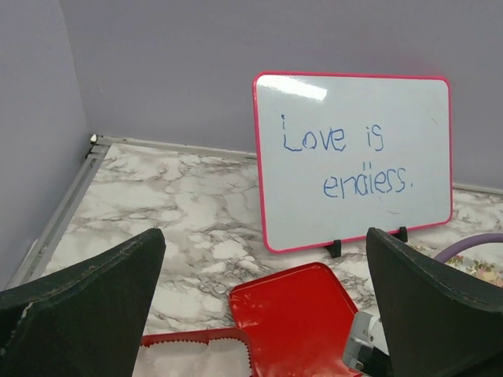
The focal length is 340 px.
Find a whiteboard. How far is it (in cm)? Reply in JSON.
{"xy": [352, 157], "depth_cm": 61.3}
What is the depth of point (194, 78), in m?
0.666
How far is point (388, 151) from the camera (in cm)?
64.1
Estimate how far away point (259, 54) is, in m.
0.640
